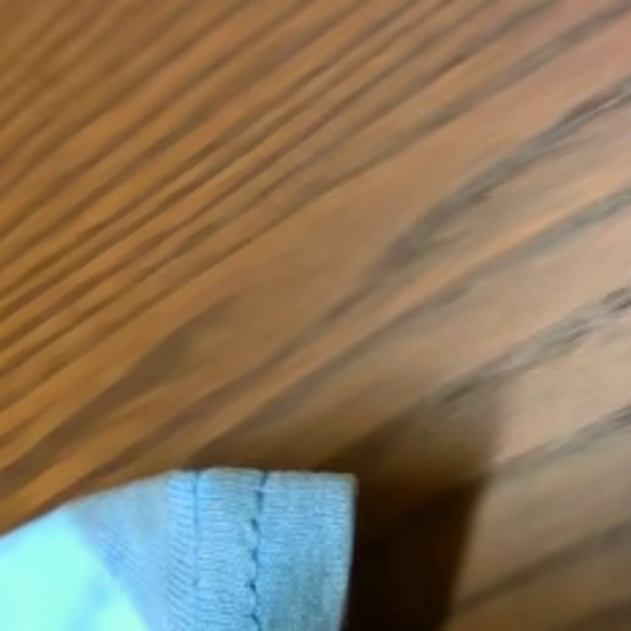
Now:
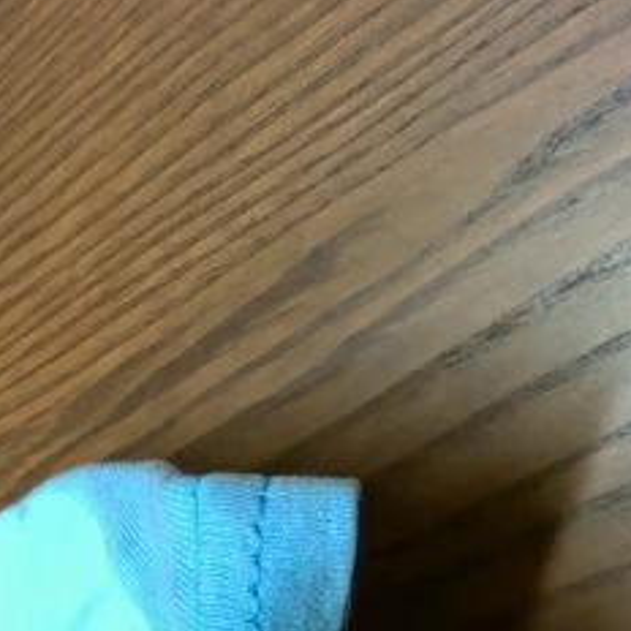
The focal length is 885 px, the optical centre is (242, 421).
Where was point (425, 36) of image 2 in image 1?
[283, 90]
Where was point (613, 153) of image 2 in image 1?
[501, 237]
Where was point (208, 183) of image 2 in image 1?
[49, 256]
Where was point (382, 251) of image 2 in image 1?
[241, 344]
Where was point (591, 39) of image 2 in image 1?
[472, 97]
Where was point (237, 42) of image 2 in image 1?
[77, 91]
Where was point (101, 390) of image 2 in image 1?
out of view
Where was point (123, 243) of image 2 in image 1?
out of view
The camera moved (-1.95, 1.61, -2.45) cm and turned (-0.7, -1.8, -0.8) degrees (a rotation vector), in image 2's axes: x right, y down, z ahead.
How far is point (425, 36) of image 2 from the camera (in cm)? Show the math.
Same point in image 1: (283, 90)
Lens distortion: small
With the camera's turn undone = (283, 90) rotated by (0.7, 1.8, 0.8) degrees = (316, 78)
Parallax in x = 316 − 425 = -109 px
Pixels from centre = 316 − 242 = 74 px
Depth = (focal length × move right − pixels from centre × move ahead) / parallax = (885 × (-1.95) − 74 × (-2.45)) / (-109) = (-1725.75 − (-181.3)) / (-109) = -1544.45 / (-109) = 14.2 cm
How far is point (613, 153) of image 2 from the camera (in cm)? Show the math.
Same point in image 1: (501, 237)
Lens distortion: small
With the camera's turn undone = (501, 237) rotated by (0.7, 1.8, 0.8) degrees = (535, 228)
Parallax in x = 535 − 613 = -78 px
Pixels from centre = 535 − 242 = 293 px
Depth = (focal length × move right − pixels from centre × move ahead) / parallax = (885 × (-1.95) − 293 × (-2.45)) / (-78) = (-1725.75 − (-717.85)) / (-78) = -1007.9 / (-78) = 12.9 cm
